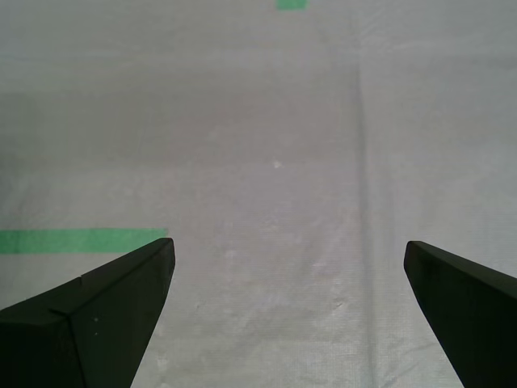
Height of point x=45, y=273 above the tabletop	0.000 m.
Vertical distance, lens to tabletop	0.254 m.
